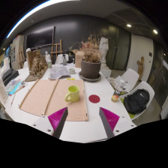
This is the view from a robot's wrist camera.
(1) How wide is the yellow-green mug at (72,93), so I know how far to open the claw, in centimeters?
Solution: 7.3 cm
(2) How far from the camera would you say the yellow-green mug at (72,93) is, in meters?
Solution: 0.400 m
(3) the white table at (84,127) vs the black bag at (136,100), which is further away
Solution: the black bag
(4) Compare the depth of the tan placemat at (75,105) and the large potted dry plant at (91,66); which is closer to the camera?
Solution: the tan placemat
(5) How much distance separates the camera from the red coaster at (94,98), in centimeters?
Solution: 49.4 cm
